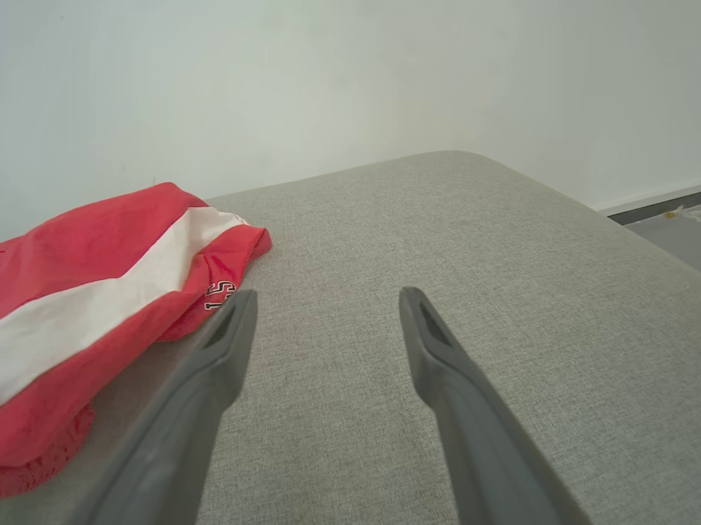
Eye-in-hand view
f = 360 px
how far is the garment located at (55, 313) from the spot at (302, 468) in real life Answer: 0.146 m
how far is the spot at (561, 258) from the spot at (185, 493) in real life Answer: 0.289 m
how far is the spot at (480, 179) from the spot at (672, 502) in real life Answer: 0.345 m
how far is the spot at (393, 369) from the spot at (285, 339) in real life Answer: 0.071 m
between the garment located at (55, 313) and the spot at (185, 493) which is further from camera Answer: The garment located at (55, 313)
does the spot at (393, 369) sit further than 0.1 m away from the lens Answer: Yep
